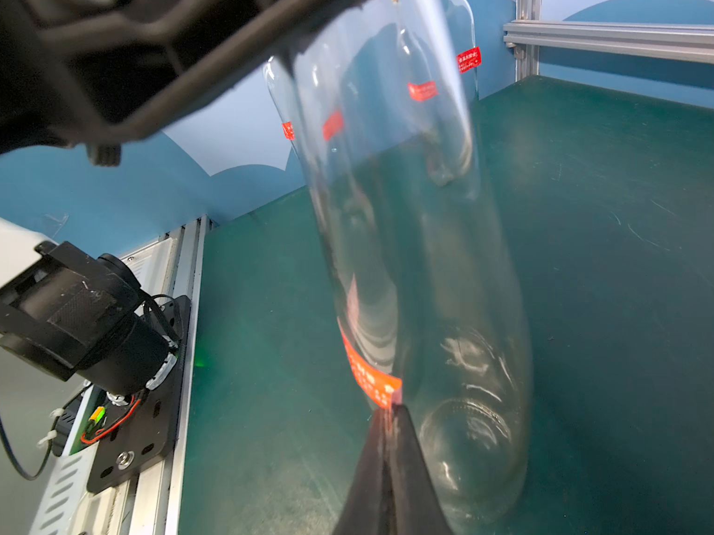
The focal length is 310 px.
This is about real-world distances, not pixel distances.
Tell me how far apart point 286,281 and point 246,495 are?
8.69 inches

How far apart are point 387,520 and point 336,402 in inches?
9.17

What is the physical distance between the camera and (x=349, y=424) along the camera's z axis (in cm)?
26.8

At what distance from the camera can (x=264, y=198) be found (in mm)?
645

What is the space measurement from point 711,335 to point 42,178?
847mm

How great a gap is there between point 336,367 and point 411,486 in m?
0.248

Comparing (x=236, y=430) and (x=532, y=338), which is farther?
(x=236, y=430)

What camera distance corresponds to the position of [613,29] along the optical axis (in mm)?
435

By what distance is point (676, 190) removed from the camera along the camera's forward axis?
0.312 meters

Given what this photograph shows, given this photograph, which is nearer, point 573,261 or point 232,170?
point 573,261

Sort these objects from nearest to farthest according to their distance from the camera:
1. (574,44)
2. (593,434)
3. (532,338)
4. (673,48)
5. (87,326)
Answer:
(593,434), (532,338), (87,326), (673,48), (574,44)

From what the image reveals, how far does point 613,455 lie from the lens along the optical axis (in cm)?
19.5

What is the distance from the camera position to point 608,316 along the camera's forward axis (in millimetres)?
252

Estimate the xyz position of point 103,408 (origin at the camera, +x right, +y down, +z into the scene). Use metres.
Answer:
(-0.263, 0.136, 0.362)

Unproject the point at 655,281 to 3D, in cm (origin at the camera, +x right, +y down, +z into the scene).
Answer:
(26.5, 1.2, 25.7)

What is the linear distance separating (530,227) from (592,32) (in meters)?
0.376

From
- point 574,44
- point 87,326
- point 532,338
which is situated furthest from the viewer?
point 574,44

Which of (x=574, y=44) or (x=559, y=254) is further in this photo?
(x=574, y=44)

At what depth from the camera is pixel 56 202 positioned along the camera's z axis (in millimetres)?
560

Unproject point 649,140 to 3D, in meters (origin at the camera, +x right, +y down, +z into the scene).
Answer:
(0.392, -0.158, 0.378)

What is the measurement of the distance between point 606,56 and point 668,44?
0.364 ft

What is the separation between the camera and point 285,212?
54.8 cm

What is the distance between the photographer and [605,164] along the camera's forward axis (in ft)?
1.233
